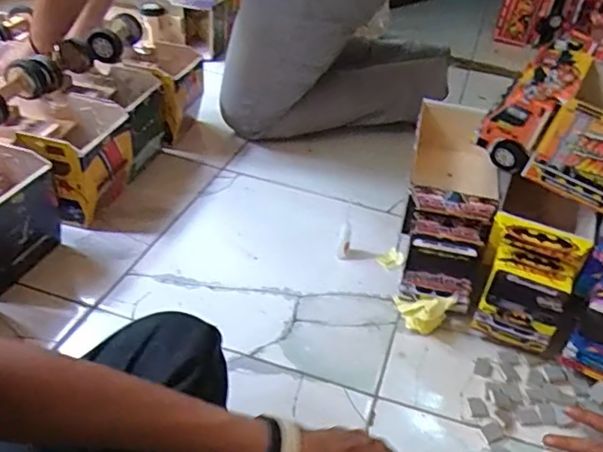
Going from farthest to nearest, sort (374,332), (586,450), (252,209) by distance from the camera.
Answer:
1. (252,209)
2. (374,332)
3. (586,450)

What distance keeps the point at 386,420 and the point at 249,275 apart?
0.30m

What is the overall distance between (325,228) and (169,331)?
446 mm

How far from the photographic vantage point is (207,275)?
83.5 centimetres

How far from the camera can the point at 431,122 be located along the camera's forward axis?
0.95 m

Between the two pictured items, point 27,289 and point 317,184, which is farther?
point 317,184

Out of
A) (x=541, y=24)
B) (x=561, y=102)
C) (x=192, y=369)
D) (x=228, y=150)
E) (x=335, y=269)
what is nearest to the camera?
(x=192, y=369)

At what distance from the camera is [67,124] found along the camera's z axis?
0.93 m

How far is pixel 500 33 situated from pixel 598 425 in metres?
1.26

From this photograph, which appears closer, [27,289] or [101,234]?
[27,289]

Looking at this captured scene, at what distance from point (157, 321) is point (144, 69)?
0.62 meters

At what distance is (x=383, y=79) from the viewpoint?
1.14m

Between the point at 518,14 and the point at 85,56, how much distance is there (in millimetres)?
1152

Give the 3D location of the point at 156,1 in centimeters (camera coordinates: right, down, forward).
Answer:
(-37.0, -57.5, 146.0)

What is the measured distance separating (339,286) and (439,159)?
0.30 meters

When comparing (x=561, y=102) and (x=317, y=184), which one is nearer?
(x=561, y=102)

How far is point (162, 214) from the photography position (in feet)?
3.12

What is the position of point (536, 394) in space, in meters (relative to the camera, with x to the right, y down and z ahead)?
(0.297, 0.213, 0.695)

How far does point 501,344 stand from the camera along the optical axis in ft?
2.48

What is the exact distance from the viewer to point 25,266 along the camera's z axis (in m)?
0.80

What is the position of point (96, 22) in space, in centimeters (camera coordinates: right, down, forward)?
(-39.0, -38.9, 109.6)

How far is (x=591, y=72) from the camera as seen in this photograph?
27.84 inches

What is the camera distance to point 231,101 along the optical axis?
1060 millimetres
